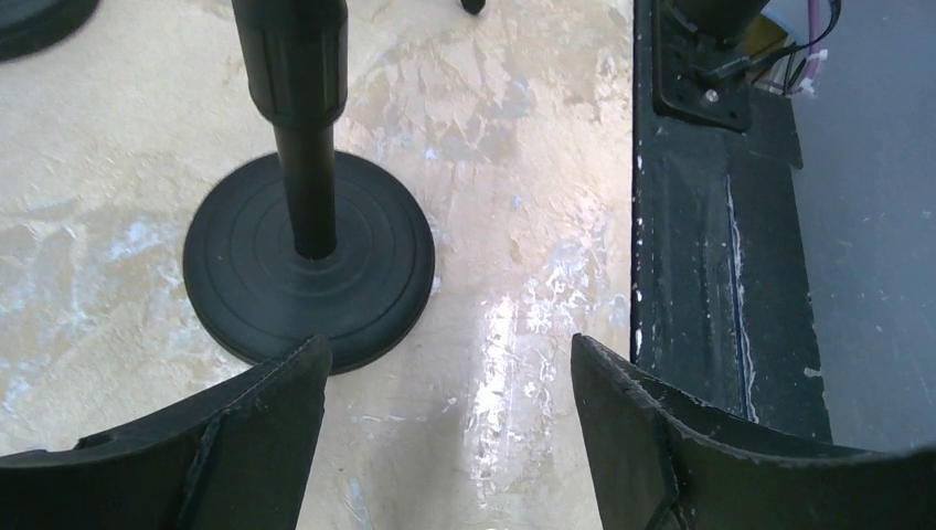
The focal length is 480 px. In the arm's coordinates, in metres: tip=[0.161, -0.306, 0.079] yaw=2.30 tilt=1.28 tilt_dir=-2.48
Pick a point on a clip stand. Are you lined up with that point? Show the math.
Clip stand: pixel (310, 254)
Going straight down, the gripper lands at: (422, 390)
Error right in the picture ≈ -0.054 m
Error up in the picture ≈ 0.052 m
Picture right, in the arm's axes = (cos(yaw), sin(yaw)) = (cos(2.30), sin(2.30)) = (-0.666, 0.746)
Picture up, in the arm's axes = (-sin(yaw), cos(yaw)) = (-0.746, -0.666)
Move = error right * picture right + error up * picture up = -0.054 * (-0.666, 0.746) + 0.052 * (-0.746, -0.666) = (-0.003, -0.075) m
Goal = tip + move = (0.161, -0.306) + (-0.003, -0.075) = (0.158, -0.381) m
Distance to move = sqrt((-0.003)^2 + (-0.075)^2) = 0.075 m
Lined up (within 0.02 m)? 0.075 >= 0.02, so no
